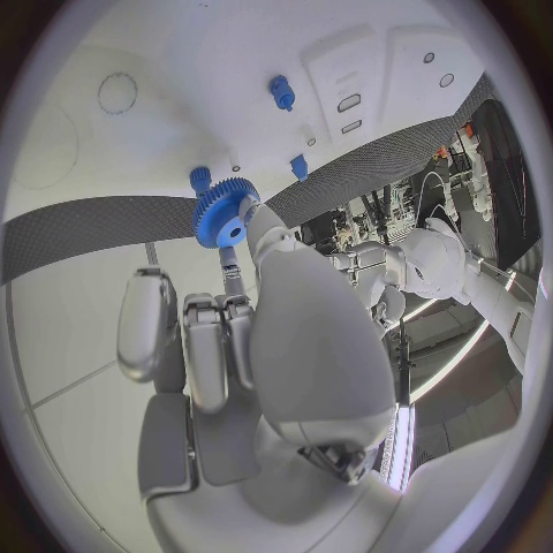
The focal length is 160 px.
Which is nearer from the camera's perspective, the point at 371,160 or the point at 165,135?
the point at 165,135

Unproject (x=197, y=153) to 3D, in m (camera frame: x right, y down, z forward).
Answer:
(-0.067, -0.089, 0.114)

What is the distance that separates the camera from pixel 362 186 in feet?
1.27

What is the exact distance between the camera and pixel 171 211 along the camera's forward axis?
0.18 meters

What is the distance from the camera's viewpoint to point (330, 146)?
17.2cm

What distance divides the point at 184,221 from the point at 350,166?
1.035 feet

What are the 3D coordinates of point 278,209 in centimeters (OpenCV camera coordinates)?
(1.6, -13.3, 36.4)

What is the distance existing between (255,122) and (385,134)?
0.633ft

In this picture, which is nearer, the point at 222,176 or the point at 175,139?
the point at 175,139

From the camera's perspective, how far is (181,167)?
119mm

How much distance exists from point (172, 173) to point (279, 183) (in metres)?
0.17

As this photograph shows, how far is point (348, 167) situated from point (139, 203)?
1.114ft

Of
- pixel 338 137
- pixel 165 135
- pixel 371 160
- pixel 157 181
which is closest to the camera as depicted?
pixel 165 135

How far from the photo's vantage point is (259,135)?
12.5 centimetres

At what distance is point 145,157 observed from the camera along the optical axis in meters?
0.09

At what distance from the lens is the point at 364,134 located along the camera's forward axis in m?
0.15

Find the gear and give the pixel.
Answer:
[220, 214]

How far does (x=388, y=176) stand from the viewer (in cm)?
35.6
